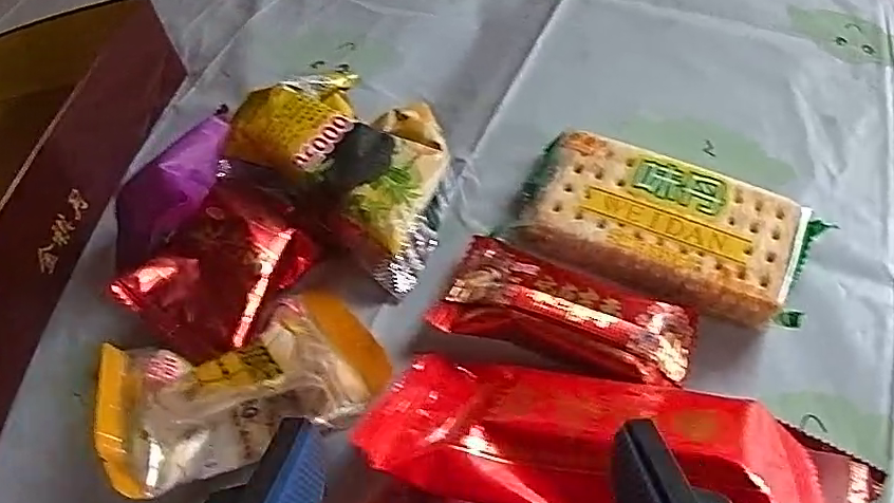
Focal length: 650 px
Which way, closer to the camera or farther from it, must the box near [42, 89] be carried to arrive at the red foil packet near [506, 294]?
Closer.
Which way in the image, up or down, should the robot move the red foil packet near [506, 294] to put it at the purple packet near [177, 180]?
Up.
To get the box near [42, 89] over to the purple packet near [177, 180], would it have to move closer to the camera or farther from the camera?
Closer.
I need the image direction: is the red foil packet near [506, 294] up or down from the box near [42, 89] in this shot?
Down.
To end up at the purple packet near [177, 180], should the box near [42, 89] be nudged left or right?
Right.
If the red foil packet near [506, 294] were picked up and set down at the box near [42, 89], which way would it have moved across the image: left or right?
Left.
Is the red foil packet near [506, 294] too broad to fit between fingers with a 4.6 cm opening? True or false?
False.
